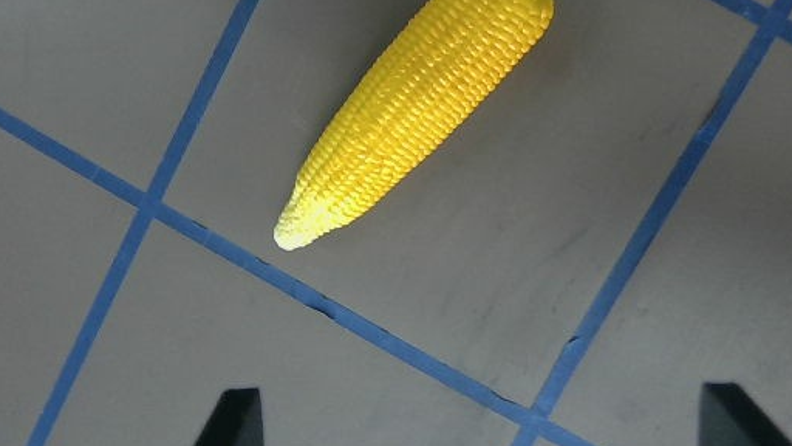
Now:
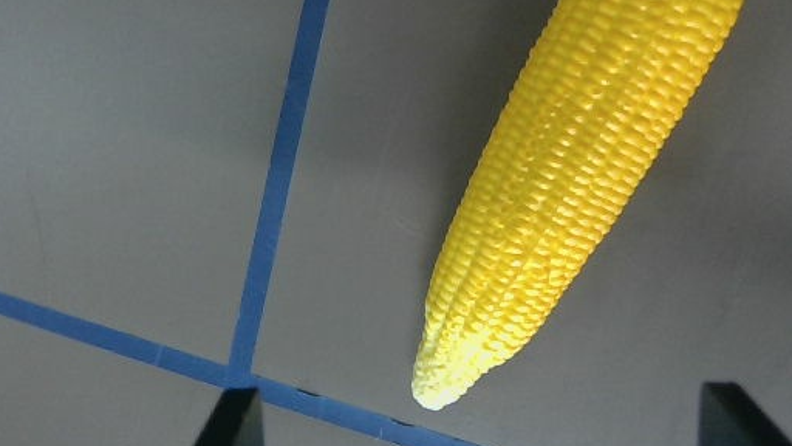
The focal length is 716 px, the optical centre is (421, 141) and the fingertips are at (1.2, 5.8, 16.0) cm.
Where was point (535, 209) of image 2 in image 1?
[382, 123]
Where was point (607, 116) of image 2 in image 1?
[440, 74]
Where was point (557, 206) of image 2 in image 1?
[396, 125]
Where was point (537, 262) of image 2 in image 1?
[375, 159]
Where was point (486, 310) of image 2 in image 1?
[335, 183]
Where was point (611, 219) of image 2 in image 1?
[432, 144]
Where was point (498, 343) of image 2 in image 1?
[338, 209]
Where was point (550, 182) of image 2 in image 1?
[395, 108]
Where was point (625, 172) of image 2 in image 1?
[446, 114]
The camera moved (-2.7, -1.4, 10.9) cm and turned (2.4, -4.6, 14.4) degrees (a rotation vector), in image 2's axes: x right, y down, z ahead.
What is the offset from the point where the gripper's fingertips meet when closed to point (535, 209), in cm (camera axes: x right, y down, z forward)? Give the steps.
In image 1: (382, 123)
Lens distortion: small
Without the rotation = (382, 123) rotated by (-2.4, 4.6, -14.4) degrees = (439, 156)
Parallax in x = 439 - 535 = -96 px
Pixels from centre = 439 - 421 = 18 px
Depth = (focal length × move right - pixels from centre × move ahead) / parallax = (716 × (-2.7) - 18 × 10.9) / (-96) = (-1933.2 - 196.2) / (-96) = -2129.4 / (-96) = 22.2 cm
Right of the camera = (x - centre x) × depth / focal length = (535 - 421) × 22.2 / 716 = 3.5 cm
Down from the camera = (y - centre y) × depth / focal length = (209 - 141) × 22.2 / 716 = 2.1 cm
From the fingertips = (right, down, depth) - fingertips = (3.5, 2.1, 22.2) - (1.2, 5.8, 16.0) = (2.3, -3.7, 6.2) cm
Is that point where the fingertips would close? no
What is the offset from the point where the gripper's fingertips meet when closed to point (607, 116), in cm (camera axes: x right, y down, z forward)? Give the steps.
In image 1: (440, 74)
Lens distortion: small
Without the rotation = (440, 74) rotated by (-2.4, 4.6, -14.4) degrees = (483, 94)
Parallax in x = 483 - 607 = -124 px
Pixels from centre = 483 - 421 = 62 px
Depth = (focal length × move right - pixels from centre × move ahead) / parallax = (716 × (-2.7) - 62 × 10.9) / (-124) = (-1933.2 - 675.8) / (-124) = -2609 / (-124) = 21.0 cm
Right of the camera = (x - centre x) × depth / focal length = (607 - 421) × 21.0 / 716 = 5.5 cm
Down from the camera = (y - centre y) × depth / focal length = (116 - 141) × 21.0 / 716 = -0.7 cm
From the fingertips = (right, down, depth) - fingertips = (5.5, -0.7, 21.0) - (1.2, 5.8, 16.0) = (4.3, -6.5, 5.0) cm
Is that point where the fingertips would close? no
